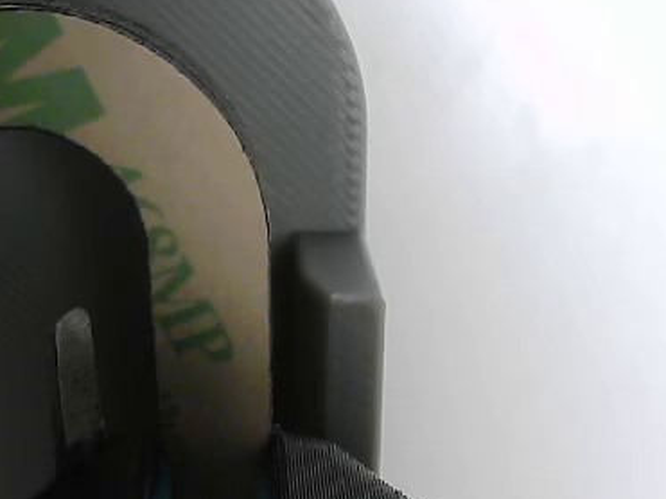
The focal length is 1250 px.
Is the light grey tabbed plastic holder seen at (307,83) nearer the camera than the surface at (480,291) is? Yes.
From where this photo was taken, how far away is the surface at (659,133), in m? 0.204
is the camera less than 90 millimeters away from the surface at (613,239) No.
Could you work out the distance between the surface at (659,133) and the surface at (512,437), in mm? 61
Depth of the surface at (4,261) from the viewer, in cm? 14.6
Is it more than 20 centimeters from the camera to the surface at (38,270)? No.
